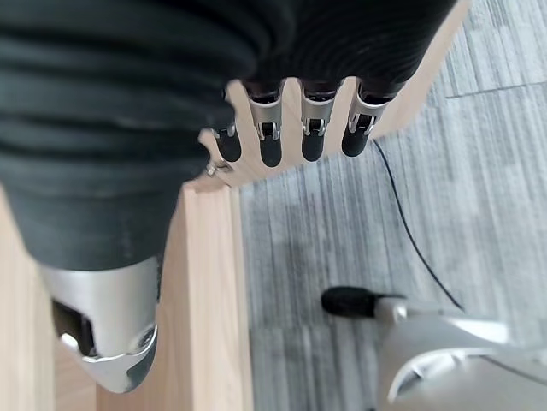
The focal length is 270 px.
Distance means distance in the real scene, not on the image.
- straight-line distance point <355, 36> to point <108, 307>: 3.5 in
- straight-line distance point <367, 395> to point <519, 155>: 23.9 in
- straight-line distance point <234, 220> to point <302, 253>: 7.0 in
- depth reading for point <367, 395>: 22.5 in
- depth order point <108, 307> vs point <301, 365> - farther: point <301, 365>
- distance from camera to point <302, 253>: 24.9 in
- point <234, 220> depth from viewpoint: 24.9 in
